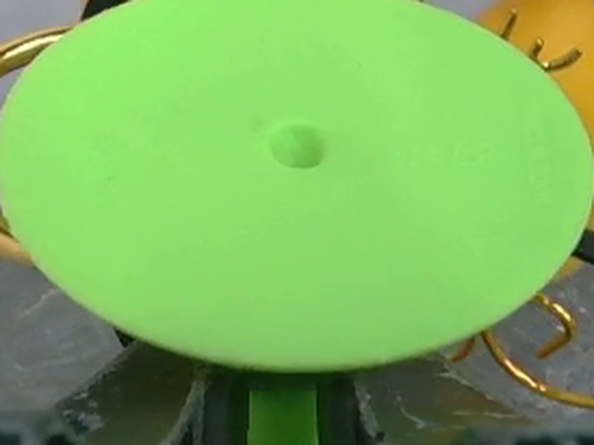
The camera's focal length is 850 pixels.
Prompt: Distance of the spot at (x=100, y=61) from the lens?
[A] 4.1 inches [B] 2.9 inches
Response: [A] 4.1 inches

Prompt: Find the depth of the spot at (x=441, y=48).
[A] 4.5 inches [B] 7.5 inches
Response: [A] 4.5 inches

Prompt: Is the spot at (x=100, y=94) farther from the camera than the spot at (x=31, y=354), or is it the other way around?
[A] the spot at (x=31, y=354) [B] the spot at (x=100, y=94)
Response: [A] the spot at (x=31, y=354)

Prompt: Please give distance of the spot at (x=447, y=116) from the spot at (x=31, y=354).
[A] 25.8 inches [B] 14.2 inches [C] 4.3 inches [D] 7.8 inches
Response: [B] 14.2 inches

Prompt: Are the camera and the spot at (x=447, y=116) separated by more than 3 inches?
[A] No [B] Yes
Response: [B] Yes

Prompt: the camera and the spot at (x=285, y=150) more than 3 inches apart?
[A] No [B] Yes
Response: [B] Yes

Prompt: How far is the spot at (x=393, y=229) from me, looking through this camera?
[A] 5.5 inches [B] 3.6 inches
Response: [B] 3.6 inches

